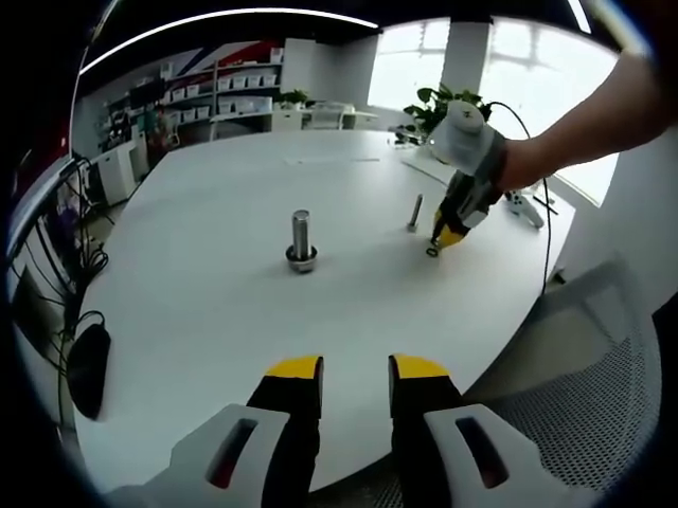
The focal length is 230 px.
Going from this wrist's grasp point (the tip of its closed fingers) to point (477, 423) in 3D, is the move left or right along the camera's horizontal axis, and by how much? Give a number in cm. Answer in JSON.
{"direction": "right", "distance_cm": 4.4}

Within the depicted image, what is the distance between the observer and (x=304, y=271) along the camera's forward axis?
253 mm

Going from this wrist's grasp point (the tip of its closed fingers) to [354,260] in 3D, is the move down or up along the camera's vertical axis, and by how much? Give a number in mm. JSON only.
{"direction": "up", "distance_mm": 47}

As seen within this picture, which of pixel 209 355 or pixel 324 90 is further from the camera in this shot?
pixel 324 90

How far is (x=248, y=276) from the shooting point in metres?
0.236

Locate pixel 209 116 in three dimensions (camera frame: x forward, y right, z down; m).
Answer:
(3.520, -3.155, -3.143)

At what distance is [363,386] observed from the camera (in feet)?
0.529

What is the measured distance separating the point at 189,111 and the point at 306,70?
284.9 cm

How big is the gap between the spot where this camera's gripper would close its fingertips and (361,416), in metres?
0.074

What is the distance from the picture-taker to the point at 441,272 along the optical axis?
0.921 ft

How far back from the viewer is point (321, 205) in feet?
1.238

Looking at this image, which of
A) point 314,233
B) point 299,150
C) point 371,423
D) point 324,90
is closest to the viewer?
point 371,423

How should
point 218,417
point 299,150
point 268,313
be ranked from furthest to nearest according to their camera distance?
point 299,150
point 268,313
point 218,417

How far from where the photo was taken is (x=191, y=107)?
316.1 cm

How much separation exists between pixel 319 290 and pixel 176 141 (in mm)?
4796

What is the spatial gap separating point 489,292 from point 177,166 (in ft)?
2.861

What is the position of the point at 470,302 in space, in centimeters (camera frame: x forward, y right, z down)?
(24.5, 14.7, 5.4)

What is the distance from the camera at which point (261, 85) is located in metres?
3.642

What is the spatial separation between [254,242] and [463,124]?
0.933ft

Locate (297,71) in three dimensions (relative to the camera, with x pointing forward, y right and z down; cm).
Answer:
(373.2, -123.7, -429.6)

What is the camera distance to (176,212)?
323mm

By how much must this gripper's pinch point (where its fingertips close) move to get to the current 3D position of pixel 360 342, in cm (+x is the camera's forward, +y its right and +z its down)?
(7.0, 1.1, 2.6)

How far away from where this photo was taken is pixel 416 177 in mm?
585

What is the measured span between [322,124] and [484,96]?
92.94 inches

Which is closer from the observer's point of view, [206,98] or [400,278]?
[400,278]

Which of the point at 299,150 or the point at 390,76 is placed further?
the point at 390,76

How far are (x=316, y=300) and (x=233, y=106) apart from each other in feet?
18.065
